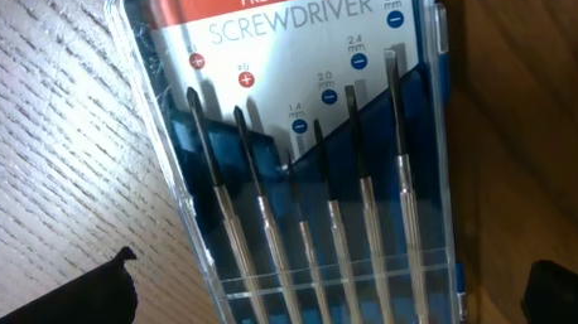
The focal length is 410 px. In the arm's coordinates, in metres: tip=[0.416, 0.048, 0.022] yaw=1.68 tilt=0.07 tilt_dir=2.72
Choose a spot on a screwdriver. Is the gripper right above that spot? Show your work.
Screwdriver: pixel (237, 242)
Where the gripper would land: (321, 220)
Offset right in the picture ≈ -0.026 m
Offset up in the picture ≈ -0.006 m
Picture right, in the arm's axes = (cos(yaw), sin(yaw)) = (cos(1.68), sin(1.68)) = (-0.109, 0.994)
Picture up, in the arm's axes = (-sin(yaw), cos(yaw)) = (-0.994, -0.109)
Move = offset right × picture right + offset up × picture up = -0.026 × (-0.109, 0.994) + (-0.006) × (-0.994, -0.109) = (0.009, -0.025) m
Target = tip + move = (0.416, 0.048) + (0.009, -0.025) = (0.425, 0.023) m
Distance to move = √(0.009² + (-0.025)²) = 0.027 m
Lined up (within 0.02 m)? 0.027 ≥ 0.02, so no
